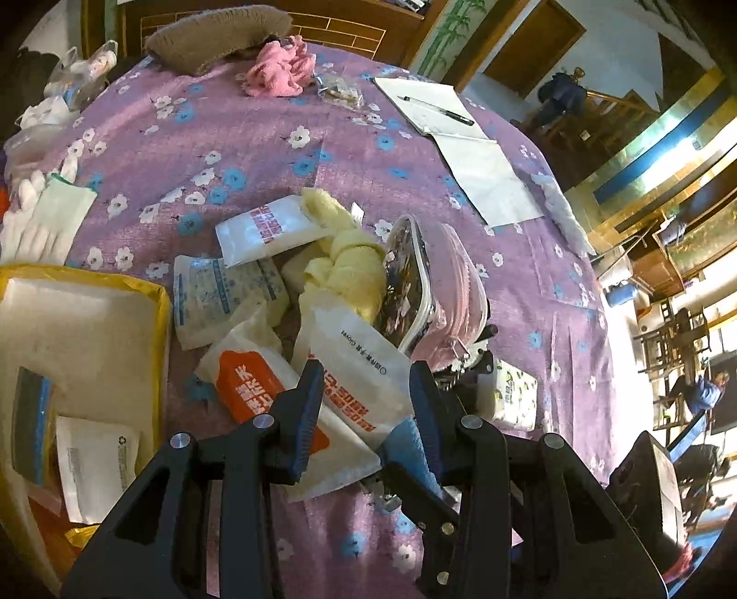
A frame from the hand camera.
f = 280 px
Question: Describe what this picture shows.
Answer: A black gripper reaches over a table with a purple floral cloth, where packets, a pale-yellow cloth and a pink pouch are piled beside a yellow-rimmed white tray.

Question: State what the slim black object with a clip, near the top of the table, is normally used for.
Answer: Writing

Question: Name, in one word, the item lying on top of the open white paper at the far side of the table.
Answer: Pen

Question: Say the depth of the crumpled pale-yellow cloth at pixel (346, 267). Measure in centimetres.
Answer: 16.3

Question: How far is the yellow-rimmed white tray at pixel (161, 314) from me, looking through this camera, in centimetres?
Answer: 13.3

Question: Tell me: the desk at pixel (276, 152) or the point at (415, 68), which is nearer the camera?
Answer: desk at pixel (276, 152)

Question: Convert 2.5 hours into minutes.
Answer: 150 minutes

